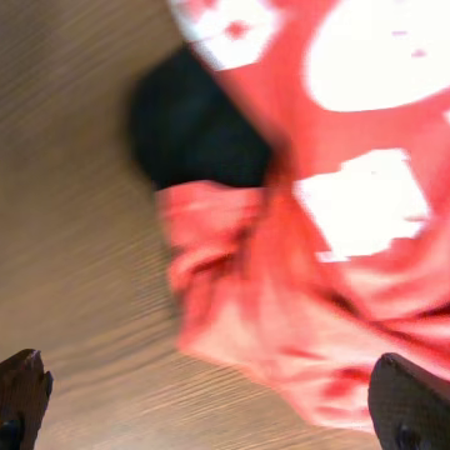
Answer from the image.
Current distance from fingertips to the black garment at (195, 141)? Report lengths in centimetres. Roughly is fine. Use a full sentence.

The black garment at (195, 141) is located 14 cm from the end effector's fingertips.

